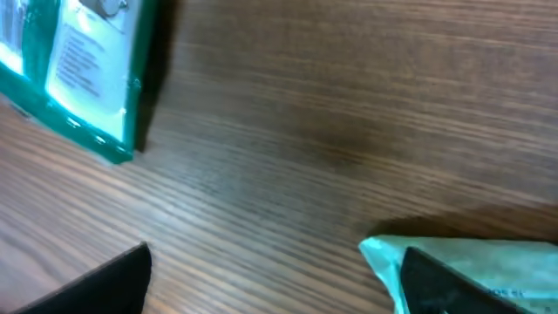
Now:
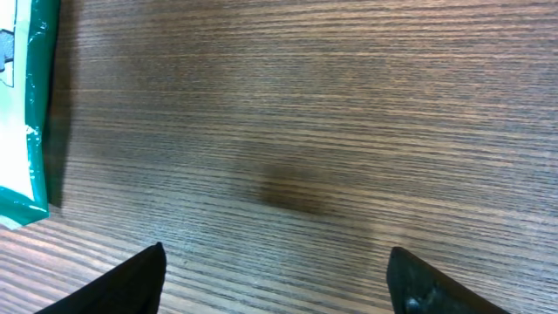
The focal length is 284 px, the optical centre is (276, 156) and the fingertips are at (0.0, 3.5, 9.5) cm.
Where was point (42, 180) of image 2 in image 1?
[132, 125]
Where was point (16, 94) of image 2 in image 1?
[124, 41]
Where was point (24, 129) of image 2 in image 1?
[126, 75]
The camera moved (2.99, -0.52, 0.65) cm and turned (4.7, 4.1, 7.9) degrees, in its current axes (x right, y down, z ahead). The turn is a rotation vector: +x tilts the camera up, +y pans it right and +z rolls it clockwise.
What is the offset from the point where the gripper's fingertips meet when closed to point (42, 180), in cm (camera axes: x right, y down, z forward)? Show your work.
In image 1: (132, 125)
Lens distortion: small
With the camera's turn undone = (132, 125) rotated by (-4.7, -4.1, -7.9) degrees = (105, 170)
Parallax in x = 105 - 42 = 63 px
Pixels from centre = 105 - 276 = -171 px
Depth = (focal length * move right - pixels from centre * move ahead) / parallax = (284 * 2.99 - (-171) * 0.65) / 63 = (849.16 - (-111.15)) / 63 = 960.31 / 63 = 15.2 cm
Right of the camera: about -12.7 cm
Down from the camera: about 1.3 cm
Offset = (right, down, depth) - fingertips = (-12.7, 1.3, 15.2) - (0.0, 3.5, 9.5) = (-12.7, -2.2, 5.7) cm
Between the fingers? no
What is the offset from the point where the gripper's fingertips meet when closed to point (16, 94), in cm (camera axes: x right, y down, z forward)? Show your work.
In image 1: (124, 41)
Lens distortion: small
With the camera's turn undone = (124, 41) rotated by (-4.7, -4.1, -7.9) degrees = (88, 86)
Parallax in x = 88 - 16 = 72 px
Pixels from centre = 88 - 276 = -188 px
Depth = (focal length * move right - pixels from centre * move ahead) / parallax = (284 * 2.99 - (-188) * 0.65) / 72 = (849.16 - (-122.2)) / 72 = 971.36 / 72 = 13.5 cm
Right of the camera: about -12.5 cm
Down from the camera: about -3.0 cm
Offset = (right, down, depth) - fingertips = (-12.5, -3.0, 13.5) - (0.0, 3.5, 9.5) = (-12.5, -6.5, 4.0) cm
Between the fingers? no
